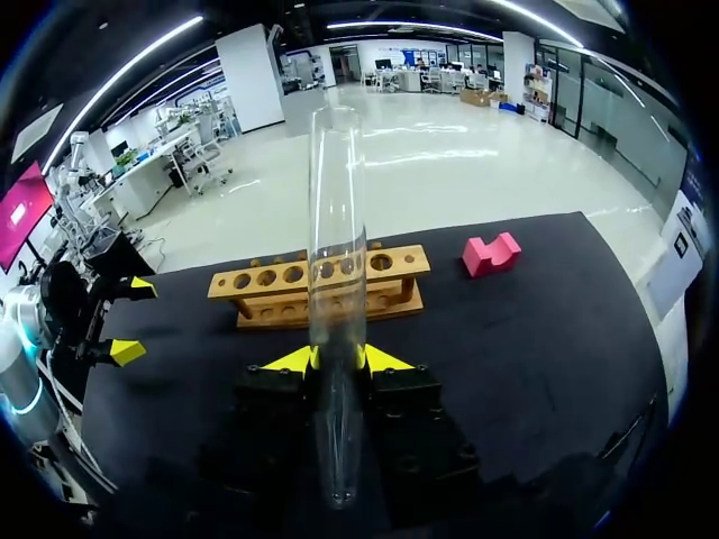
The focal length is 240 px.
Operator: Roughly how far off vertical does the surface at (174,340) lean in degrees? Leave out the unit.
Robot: 90
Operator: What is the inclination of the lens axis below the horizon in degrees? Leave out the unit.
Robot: 50
